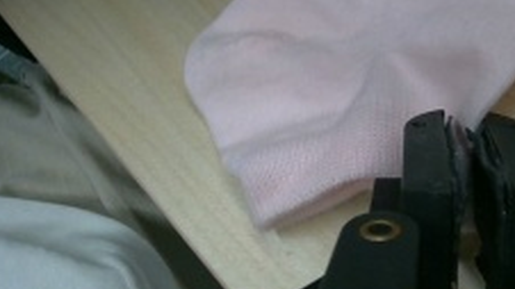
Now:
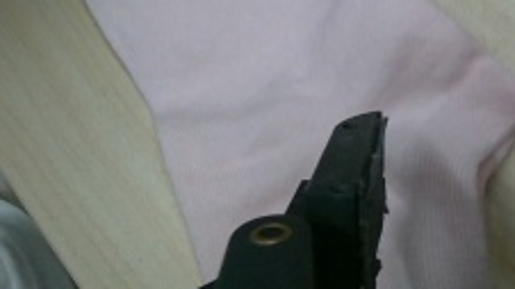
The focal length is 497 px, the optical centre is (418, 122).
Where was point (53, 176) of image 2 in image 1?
[186, 176]
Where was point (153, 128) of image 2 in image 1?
[288, 118]
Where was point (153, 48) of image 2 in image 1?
[280, 36]
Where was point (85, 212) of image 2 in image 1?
[224, 211]
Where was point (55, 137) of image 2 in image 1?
[184, 136]
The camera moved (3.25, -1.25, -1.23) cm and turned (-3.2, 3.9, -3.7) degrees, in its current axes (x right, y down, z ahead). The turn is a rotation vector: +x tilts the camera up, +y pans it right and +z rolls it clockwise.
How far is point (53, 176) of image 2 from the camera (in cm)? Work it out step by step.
Match in image 1: (186, 176)
Lens distortion: small
Corrected for the turn = (186, 176) rotated by (3.2, -3.9, 3.7) degrees = (142, 133)
Disparity in x = 142 − 53 = 89 px
Pixels from centre = 142 − 418 = -276 px
Depth = (focal length × move right − pixels from centre × move ahead) / disparity = (497 × 3.25 − (-276) × (-1.23)) / 89 = (1615.25 − 339.48) / 89 = 1275.77 / 89 = 14.3 cm
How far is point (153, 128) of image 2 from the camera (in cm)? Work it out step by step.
Match in image 1: (288, 118)
Lens distortion: small
Corrected for the turn = (288, 118) rotated by (3.2, -3.9, 3.7) degrees = (252, 80)
Disparity in x = 252 − 153 = 99 px
Pixels from centre = 252 − 418 = -166 px
Depth = (focal length × move right − pixels from centre × move ahead) / disparity = (497 × 3.25 − (-166) × (-1.23)) / 99 = (1615.25 − 204.18) / 99 = 1411.07 / 99 = 14.3 cm
